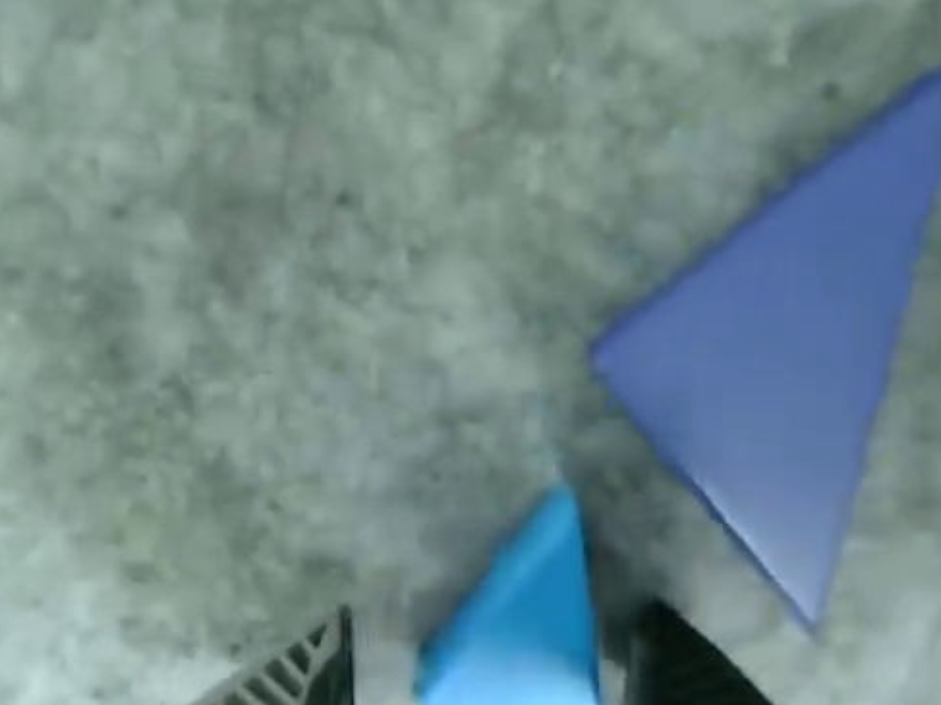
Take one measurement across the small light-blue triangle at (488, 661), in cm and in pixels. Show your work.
Actual size ≈ 2.3 cm
Opposite edges: (418, 669), (597, 651)
Size in the image = √((597 - 418)² + (669 - 651)²) = 180 px
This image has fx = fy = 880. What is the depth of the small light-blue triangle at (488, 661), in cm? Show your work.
Depth = focal length · actual size / size in the image = 880 · 2.3 / 180 = 11.2 cm
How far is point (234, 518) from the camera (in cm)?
10.9
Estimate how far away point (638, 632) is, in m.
0.11
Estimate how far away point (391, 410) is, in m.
0.10
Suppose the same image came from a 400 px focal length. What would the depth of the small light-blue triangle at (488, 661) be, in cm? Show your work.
Depth = focal length · actual size / size in the image = 400 · 2.3 / 180 = 5.1 cm
